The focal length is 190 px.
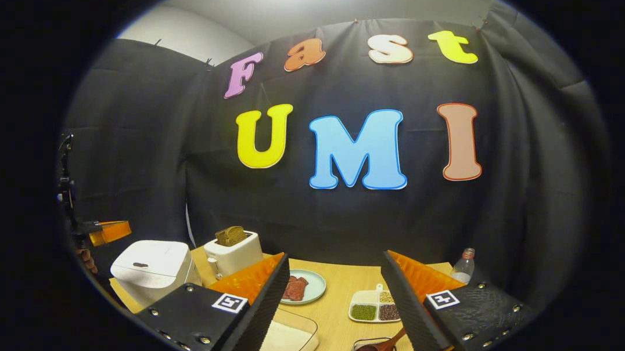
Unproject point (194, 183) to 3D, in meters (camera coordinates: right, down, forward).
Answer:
(-0.744, 0.050, 0.995)

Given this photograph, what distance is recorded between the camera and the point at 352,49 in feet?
2.100

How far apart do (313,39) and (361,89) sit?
0.482 m

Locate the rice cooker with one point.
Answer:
(154, 269)

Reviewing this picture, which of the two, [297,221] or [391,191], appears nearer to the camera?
[391,191]

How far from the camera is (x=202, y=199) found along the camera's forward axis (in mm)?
966

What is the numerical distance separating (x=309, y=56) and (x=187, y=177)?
107.8 centimetres

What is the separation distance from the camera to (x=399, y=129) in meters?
0.569

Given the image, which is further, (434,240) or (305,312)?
(434,240)

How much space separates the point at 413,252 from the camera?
1.851 ft

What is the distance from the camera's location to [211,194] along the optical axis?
92.8 centimetres

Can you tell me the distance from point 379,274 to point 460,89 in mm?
850

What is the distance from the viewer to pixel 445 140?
498 millimetres

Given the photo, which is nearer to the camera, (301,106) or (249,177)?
(301,106)

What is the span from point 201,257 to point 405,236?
89.5 centimetres

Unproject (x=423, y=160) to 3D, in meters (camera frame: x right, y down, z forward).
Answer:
(0.366, -0.059, 0.538)

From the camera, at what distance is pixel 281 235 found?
77.1cm

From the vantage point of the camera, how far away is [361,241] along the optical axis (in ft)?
2.101
